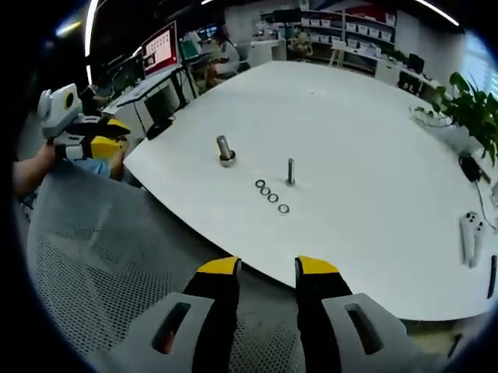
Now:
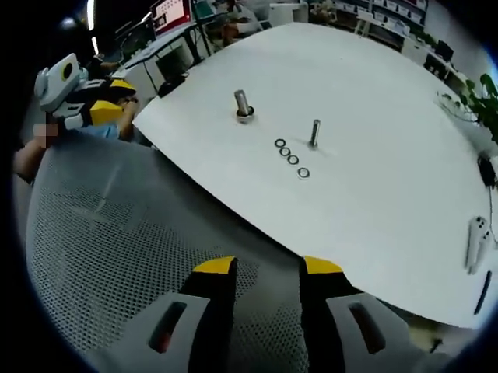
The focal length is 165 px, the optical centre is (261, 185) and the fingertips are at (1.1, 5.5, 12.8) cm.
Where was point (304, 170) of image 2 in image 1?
[284, 206]
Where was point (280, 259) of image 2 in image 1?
[275, 293]
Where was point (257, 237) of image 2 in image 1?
[251, 275]
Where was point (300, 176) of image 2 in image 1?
[281, 212]
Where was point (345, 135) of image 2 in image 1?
[320, 169]
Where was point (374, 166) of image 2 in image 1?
[351, 194]
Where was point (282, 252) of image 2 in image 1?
[277, 287]
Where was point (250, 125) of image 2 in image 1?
[232, 168]
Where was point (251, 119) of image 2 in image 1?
[233, 162]
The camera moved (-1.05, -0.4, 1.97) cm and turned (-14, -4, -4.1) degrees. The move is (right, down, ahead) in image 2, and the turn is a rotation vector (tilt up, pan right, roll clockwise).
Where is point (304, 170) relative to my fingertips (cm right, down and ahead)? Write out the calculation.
Same point in image 1: (284, 206)
Lens distortion: small
Without the rotation = (284, 206) rotated by (14, 4, 4.1) degrees = (296, 168)
Disparity in x = 296 − 304 = -8 px, too small to triangulate
Depth ≈ 24.8 cm
Right of the camera ≈ 6.8 cm
Down from the camera ≈ -2.3 cm
From the fingertips = (right, down, depth) − fingertips = (6.8, -2.3, 24.8) − (1.1, 5.5, 12.8) = (5.7, -7.8, 12.0) cm
Between the fingers? no
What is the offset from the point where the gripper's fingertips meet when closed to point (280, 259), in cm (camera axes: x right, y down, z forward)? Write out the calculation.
Same point in image 1: (275, 293)
Lens distortion: too large to triangulate
Depth ≈ 20.7 cm
Right of the camera ≈ 2.6 cm
Down from the camera ≈ 10.2 cm
From the fingertips = (right, down, depth) − fingertips = (2.6, 10.2, 20.7) − (1.1, 5.5, 12.8) = (1.5, 4.7, 7.9) cm
Between the fingers? no
